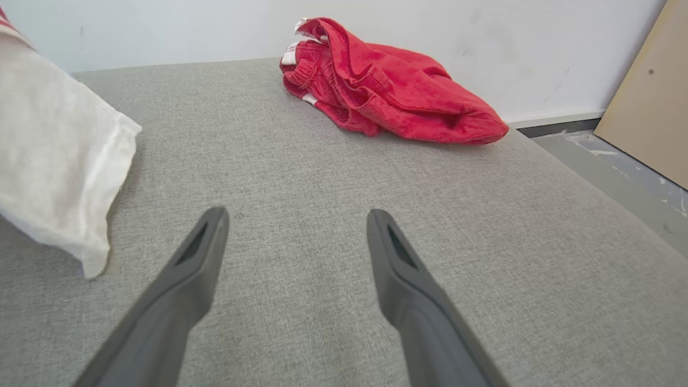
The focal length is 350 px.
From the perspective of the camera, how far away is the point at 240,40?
1.913 feet

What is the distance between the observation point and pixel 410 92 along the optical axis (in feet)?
0.948

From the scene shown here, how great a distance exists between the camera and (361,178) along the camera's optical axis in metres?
0.244

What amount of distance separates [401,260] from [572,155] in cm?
112.2

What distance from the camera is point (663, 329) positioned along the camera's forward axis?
0.668ft

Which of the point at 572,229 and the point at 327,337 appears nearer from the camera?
the point at 327,337

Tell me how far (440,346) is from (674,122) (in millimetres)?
1194

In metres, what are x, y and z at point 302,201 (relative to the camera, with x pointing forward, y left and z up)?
(0.220, 0.026, -0.005)

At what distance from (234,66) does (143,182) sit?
0.225 m

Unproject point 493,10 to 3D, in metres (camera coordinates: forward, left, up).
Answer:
(0.742, -0.312, 0.382)

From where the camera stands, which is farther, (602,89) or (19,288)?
(602,89)

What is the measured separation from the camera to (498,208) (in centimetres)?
25.0

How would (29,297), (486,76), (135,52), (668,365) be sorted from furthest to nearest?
(486,76) > (135,52) > (668,365) > (29,297)

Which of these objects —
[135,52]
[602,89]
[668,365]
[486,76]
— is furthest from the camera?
[602,89]

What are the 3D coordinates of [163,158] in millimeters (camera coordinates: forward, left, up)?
(228, 124, 24)

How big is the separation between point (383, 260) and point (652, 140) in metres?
1.203

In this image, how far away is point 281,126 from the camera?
27.9cm

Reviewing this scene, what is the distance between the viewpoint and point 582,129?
1.117m

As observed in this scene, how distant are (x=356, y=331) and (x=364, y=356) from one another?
0.011 m

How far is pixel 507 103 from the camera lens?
94.4 centimetres

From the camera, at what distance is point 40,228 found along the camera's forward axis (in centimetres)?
13.8

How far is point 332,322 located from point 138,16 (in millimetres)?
569

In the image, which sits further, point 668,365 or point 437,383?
point 668,365
